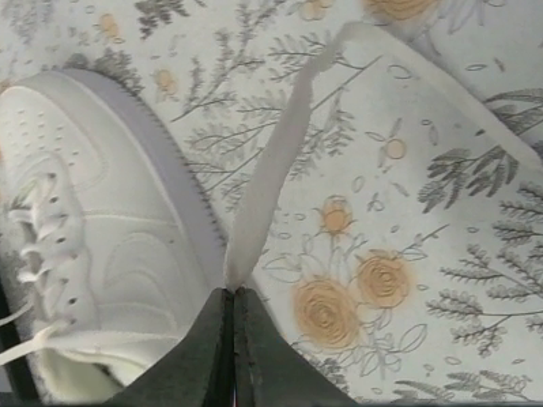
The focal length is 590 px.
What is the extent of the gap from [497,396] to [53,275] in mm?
228

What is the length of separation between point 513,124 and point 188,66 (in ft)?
0.583

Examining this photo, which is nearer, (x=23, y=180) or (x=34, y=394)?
(x=23, y=180)

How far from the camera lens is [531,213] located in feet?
0.792

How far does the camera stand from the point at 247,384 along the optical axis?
0.285 feet

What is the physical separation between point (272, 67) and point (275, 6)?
0.096 ft

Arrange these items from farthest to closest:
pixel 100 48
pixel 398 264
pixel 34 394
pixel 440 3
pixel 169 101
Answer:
pixel 34 394 > pixel 100 48 > pixel 169 101 > pixel 398 264 > pixel 440 3

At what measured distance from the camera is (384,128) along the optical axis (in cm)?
27.2

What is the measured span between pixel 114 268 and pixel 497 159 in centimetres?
19.9

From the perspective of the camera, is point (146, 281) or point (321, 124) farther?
point (146, 281)

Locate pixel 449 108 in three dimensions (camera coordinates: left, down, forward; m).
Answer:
(-0.074, -0.040, 0.253)

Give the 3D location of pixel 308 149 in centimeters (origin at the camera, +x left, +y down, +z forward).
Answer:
(-1.8, -2.7, 29.8)

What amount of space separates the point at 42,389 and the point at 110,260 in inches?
11.03

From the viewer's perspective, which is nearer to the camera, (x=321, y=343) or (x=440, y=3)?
(x=440, y=3)

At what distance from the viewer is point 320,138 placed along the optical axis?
0.293m

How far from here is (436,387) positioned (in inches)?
11.15

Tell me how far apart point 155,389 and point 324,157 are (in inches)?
8.73

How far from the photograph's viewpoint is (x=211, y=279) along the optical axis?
0.335 metres

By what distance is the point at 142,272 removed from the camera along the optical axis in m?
0.321

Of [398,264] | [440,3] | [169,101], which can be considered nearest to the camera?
[440,3]

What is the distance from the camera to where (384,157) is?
0.902 feet

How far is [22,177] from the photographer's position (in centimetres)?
34.0

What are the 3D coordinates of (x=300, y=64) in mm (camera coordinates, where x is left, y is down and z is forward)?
(-13, -67, 291)
